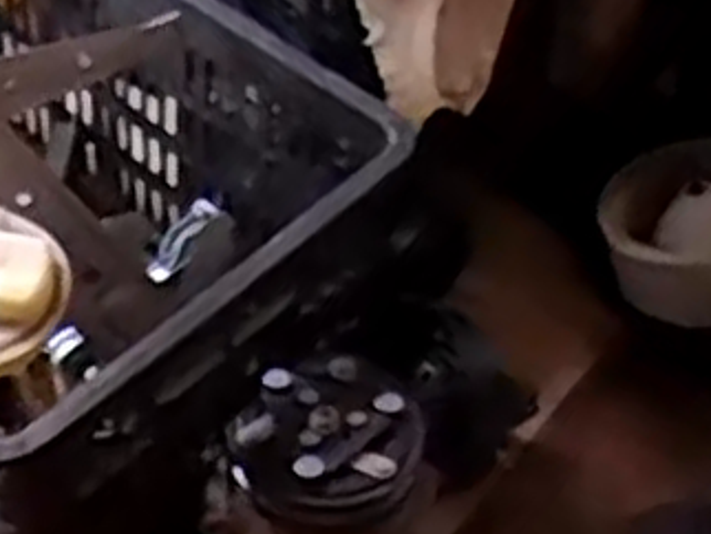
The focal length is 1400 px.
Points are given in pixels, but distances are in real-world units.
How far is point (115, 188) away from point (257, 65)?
0.266 metres

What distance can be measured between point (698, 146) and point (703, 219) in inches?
2.18

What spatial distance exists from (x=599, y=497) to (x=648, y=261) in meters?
0.194

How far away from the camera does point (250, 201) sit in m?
1.009

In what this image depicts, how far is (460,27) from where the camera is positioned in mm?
931

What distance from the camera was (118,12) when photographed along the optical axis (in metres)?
0.998

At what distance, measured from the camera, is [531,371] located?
45.20 inches

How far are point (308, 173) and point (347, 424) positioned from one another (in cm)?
21.5

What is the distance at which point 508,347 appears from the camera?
3.777 ft

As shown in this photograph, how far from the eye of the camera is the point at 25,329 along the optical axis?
0.789m

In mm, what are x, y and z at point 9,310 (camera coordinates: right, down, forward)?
(-196, 24, 783)

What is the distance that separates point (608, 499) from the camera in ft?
3.688

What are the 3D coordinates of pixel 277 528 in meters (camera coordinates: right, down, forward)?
(-0.047, 0.155, 0.830)

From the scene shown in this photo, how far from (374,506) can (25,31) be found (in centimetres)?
53.1

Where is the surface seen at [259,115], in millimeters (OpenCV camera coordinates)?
(-67, -105, 975)

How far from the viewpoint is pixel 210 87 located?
982 mm

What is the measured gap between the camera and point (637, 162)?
1.063 metres

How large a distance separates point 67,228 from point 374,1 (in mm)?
248
